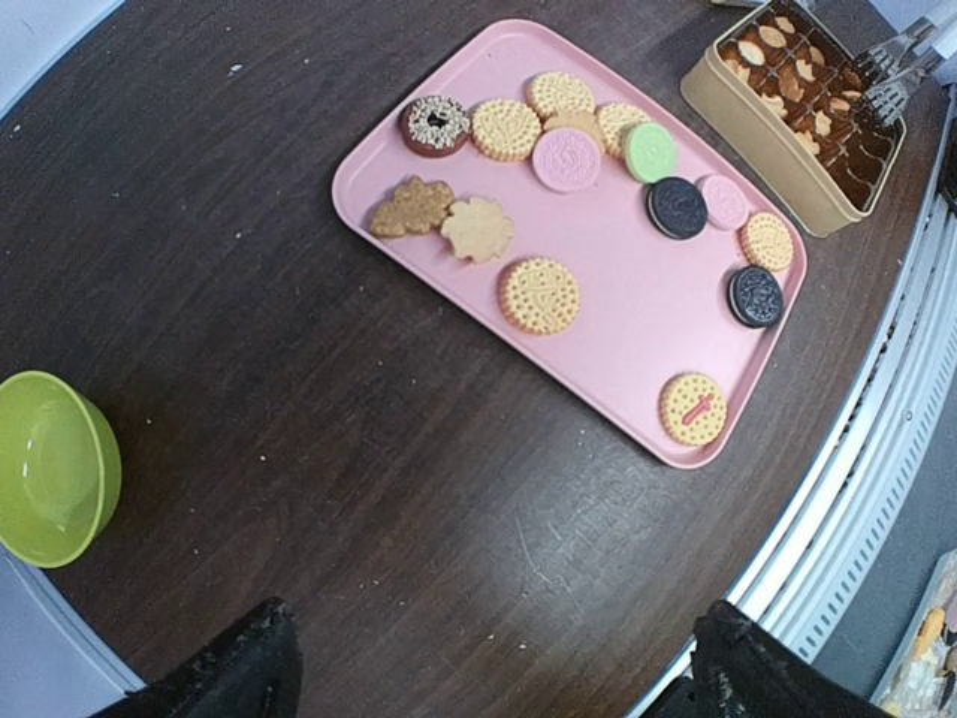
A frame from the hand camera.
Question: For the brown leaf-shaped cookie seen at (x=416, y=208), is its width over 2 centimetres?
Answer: yes

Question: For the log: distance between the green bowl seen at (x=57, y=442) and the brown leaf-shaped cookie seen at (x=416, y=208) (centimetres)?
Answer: roughly 28.3 centimetres

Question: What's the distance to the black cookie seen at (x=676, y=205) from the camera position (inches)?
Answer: roughly 12.6 inches

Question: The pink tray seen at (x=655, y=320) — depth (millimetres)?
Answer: roughly 321 millimetres

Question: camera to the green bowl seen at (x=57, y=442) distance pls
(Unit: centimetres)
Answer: roughly 24.4 centimetres

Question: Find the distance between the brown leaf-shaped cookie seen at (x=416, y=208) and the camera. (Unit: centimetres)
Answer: roughly 29.2 centimetres

